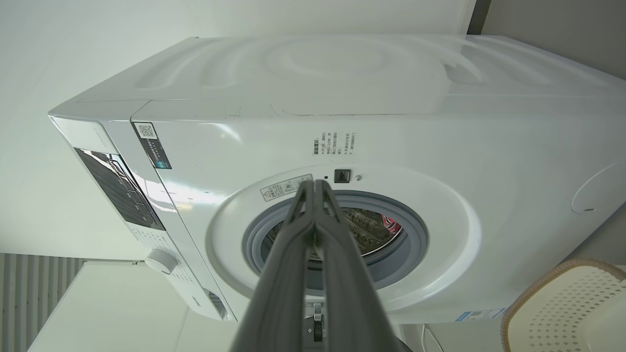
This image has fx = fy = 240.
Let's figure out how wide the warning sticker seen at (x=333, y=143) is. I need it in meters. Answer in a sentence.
The estimated width of the warning sticker seen at (x=333, y=143) is 0.030 meters.
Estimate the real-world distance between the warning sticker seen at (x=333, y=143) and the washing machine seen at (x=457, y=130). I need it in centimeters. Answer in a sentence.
A straight line from the warning sticker seen at (x=333, y=143) to the washing machine seen at (x=457, y=130) would be 14.2 centimeters long.
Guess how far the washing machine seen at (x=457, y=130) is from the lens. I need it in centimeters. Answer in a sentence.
Measured from the camera, the washing machine seen at (x=457, y=130) is 27.3 centimeters away.
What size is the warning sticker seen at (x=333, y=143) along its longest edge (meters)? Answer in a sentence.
The object referred to as the warning sticker seen at (x=333, y=143) is roughly 0.051 meters long.
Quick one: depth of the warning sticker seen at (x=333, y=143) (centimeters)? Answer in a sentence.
The distance from the camera to the warning sticker seen at (x=333, y=143) is 28.1 centimeters.
